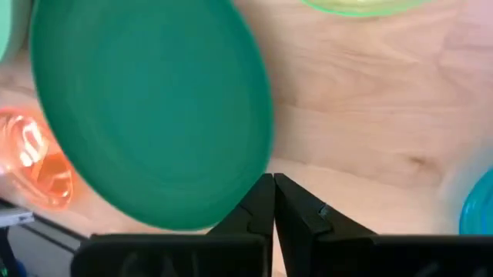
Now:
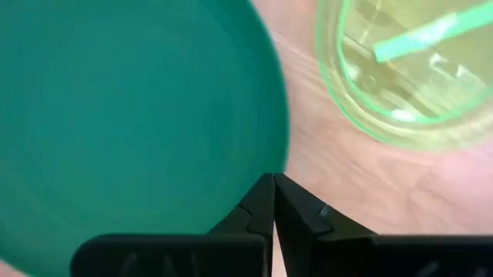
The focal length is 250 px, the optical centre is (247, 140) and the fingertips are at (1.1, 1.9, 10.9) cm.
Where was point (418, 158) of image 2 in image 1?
[432, 14]
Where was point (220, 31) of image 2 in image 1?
out of view
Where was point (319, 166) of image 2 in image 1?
[322, 73]
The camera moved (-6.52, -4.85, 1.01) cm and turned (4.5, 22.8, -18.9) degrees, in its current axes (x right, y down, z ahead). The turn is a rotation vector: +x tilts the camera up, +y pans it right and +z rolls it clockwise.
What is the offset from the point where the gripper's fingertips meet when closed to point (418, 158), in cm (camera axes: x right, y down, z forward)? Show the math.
Match in image 1: (432, 14)
Lens distortion: small
With the camera's turn undone = (432, 14) rotated by (-4.5, -22.8, 18.9) degrees = (327, 96)
Shift in x = 327 - 418 = -91 px
Pixels from centre = 327 - 247 = 80 px
Depth = (focal length * move right - pixels from centre * move ahead) / shift = (250 * (-6.52) - 80 * 1.01) / (-91) = (-1630 - 80.8) / (-91) = -1710.8 / (-91) = 18.8 cm
Right of the camera = (x - centre x) * depth / focal length = (418 - 247) * 18.8 / 250 = 12.9 cm
Down from the camera = (y - centre y) * depth / focal length = (158 - 140) * 18.8 / 250 = 1.4 cm
Offset = (right, down, depth) - fingertips = (12.9, 1.4, 18.8) - (1.1, 1.9, 10.9) = (11.8, -0.5, 7.9) cm
Between the fingers? no
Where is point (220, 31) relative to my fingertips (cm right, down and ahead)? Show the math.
Match in image 1: out of view, so can't triangulate
Estimated depth: about 17.7 cm
Right of the camera = (x - centre x) * depth / focal length = (220 - 247) * 17.7 / 250 = -1.9 cm
Down from the camera = (y - centre y) * depth / focal length = (31 - 140) * 17.7 / 250 = -7.7 cm
Offset = (right, down, depth) - fingertips = (-1.9, -7.7, 17.7) - (1.1, 1.9, 10.9) = (-3.0, -9.6, 6.8) cm
Between the fingers? no
